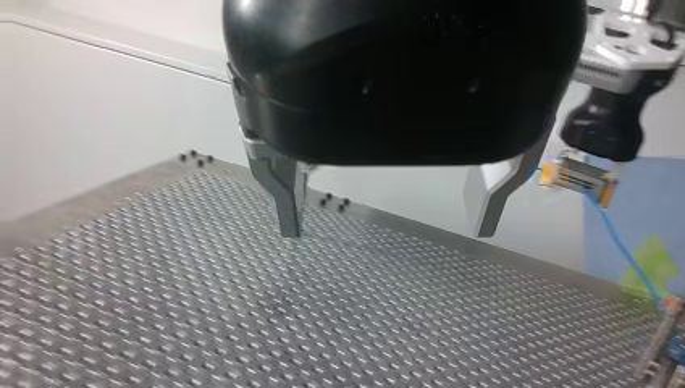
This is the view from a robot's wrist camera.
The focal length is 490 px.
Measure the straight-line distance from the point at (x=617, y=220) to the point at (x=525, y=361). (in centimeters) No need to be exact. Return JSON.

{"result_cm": 62}

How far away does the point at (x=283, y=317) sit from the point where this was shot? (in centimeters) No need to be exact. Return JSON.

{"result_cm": 48}

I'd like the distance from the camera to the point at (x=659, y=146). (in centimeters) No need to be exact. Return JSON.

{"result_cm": 113}

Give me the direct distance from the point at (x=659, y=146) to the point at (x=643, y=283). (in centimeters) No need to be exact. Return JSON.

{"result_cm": 56}

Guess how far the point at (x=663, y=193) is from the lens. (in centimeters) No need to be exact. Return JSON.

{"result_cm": 101}

